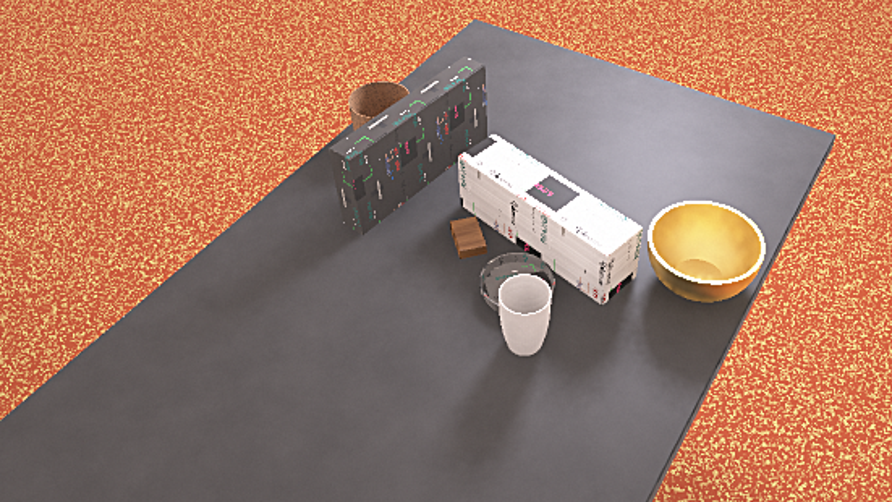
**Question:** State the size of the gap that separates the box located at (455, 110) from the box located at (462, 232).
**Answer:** 8.0 cm

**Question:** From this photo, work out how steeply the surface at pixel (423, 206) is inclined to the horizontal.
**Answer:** 0°

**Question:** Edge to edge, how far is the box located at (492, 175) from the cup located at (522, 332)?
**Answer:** 7.3 cm

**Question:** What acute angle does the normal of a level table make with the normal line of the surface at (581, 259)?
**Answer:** 90°

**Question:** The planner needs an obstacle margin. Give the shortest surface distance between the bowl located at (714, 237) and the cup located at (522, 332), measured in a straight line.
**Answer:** 13.5 cm

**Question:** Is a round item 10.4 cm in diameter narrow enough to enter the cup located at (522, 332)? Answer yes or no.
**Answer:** No

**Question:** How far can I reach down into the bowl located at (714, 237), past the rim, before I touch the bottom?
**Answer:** 6.4 cm

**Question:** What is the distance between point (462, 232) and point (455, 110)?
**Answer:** 17.1 cm

